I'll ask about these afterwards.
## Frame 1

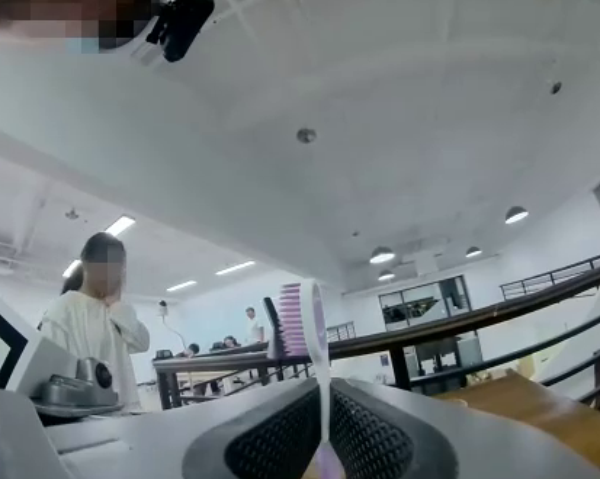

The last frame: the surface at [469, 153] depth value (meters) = 3.09
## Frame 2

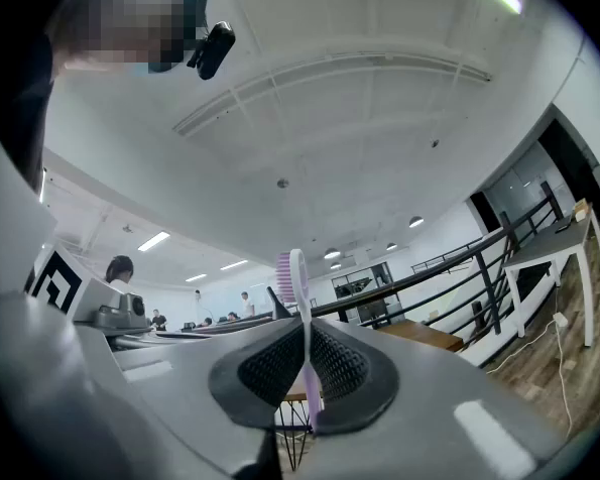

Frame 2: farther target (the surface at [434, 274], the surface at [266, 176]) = surface at [266, 176]
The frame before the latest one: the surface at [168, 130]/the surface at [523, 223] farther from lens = surface at [523, 223]
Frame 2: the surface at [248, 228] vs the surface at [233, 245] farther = surface at [248, 228]
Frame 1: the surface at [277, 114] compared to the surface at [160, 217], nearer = surface at [160, 217]
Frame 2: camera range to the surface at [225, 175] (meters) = 2.50
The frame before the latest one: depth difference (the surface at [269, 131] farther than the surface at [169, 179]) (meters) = 0.72
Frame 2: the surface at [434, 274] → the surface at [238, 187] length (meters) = 3.21
